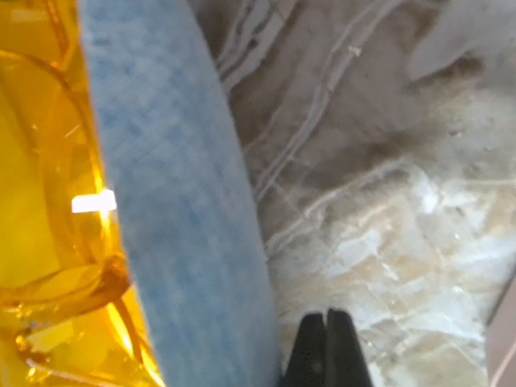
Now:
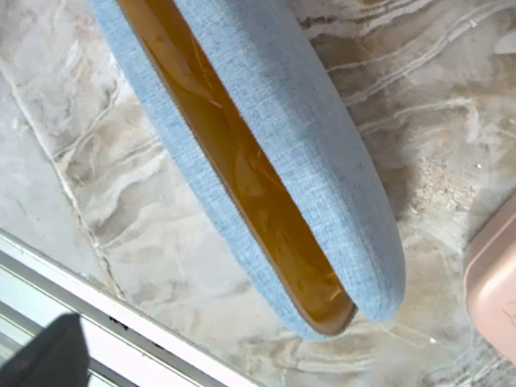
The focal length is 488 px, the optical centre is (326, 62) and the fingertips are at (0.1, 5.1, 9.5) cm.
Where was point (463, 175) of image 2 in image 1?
[440, 253]
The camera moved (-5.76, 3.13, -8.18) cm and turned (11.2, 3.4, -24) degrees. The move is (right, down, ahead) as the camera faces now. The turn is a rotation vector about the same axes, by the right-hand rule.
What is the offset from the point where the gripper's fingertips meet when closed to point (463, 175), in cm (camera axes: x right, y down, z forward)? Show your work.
Same point in image 1: (440, 253)
Lens distortion: small
Corrected for the turn = (440, 253) rotated by (-11.2, -3.4, 24) degrees = (304, 398)
Disparity in y = 398 − 175 = 223 px
Pixels from centre = 398 − 62 = 336 px
Depth = (focal length × move down − pixels from centre × move ahead) / disparity = (488 × 3.13 − 336 × (-8.18)) / 223 = (1527.44 − (-2748.48)) / 223 = 4275.92 / 223 = 19.2 cm
Right of the camera ≈ 5.4 cm
Down from the camera ≈ 4.2 cm
From the fingertips = (right, down, depth) − fingertips = (5.4, 4.2, 19.2) − (0.1, 5.1, 9.5) = (5.3, -0.9, 9.7) cm
Is that point where the fingertips would close? no
